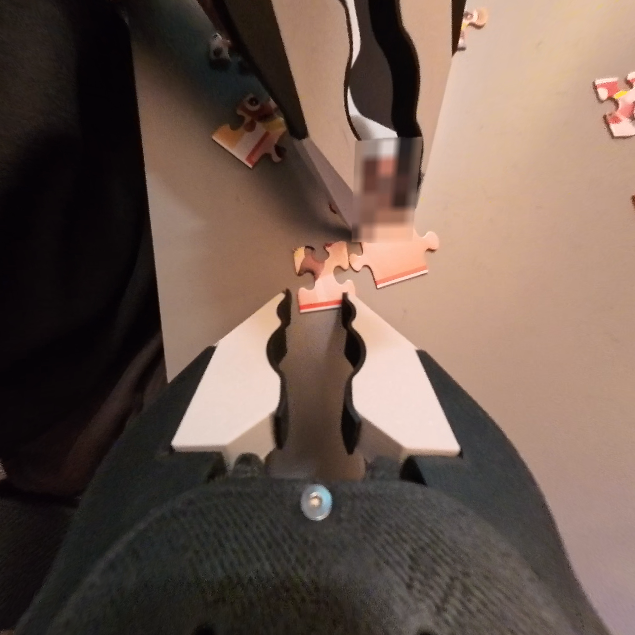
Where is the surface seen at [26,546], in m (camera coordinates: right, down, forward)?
(-0.210, 0.166, 0.193)

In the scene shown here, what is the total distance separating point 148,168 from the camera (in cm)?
16.6

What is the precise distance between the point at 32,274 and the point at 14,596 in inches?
9.12

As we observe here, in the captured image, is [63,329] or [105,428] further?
[105,428]

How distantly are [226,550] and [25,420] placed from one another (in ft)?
0.76

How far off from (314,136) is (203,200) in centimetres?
9.0

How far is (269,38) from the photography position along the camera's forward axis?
8.6 centimetres

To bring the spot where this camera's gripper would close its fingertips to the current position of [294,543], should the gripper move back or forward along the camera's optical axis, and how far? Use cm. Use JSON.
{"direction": "back", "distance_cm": 10.8}

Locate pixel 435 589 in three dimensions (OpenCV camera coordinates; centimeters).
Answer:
(1.8, 4.1, 4.0)

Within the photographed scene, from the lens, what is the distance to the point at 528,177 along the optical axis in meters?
0.17

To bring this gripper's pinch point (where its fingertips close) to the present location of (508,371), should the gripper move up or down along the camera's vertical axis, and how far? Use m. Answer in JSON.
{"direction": "down", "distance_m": 0.046}

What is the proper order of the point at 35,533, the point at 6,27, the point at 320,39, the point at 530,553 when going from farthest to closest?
the point at 35,533 > the point at 6,27 > the point at 320,39 > the point at 530,553

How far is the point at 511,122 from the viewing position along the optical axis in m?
0.17

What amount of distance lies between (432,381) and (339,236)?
0.11 metres

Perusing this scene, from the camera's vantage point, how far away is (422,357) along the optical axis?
0.294 ft

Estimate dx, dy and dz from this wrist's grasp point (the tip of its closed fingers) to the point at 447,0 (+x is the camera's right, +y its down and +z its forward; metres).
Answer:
(0.049, -0.106, -0.052)

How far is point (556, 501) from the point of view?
0.487 feet

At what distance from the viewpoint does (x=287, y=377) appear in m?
0.15

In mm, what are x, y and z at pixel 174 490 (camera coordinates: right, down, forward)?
(-29, 36, 55)

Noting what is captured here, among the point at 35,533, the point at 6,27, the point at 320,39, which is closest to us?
the point at 320,39

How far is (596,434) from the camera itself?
151 millimetres

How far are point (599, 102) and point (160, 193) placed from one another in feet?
0.93

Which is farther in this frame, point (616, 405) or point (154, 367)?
point (154, 367)

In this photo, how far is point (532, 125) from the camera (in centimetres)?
16.8

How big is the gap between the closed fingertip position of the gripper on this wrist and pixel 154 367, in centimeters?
16.8

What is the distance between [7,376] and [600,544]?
0.35m

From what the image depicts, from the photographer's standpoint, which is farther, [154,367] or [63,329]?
[154,367]
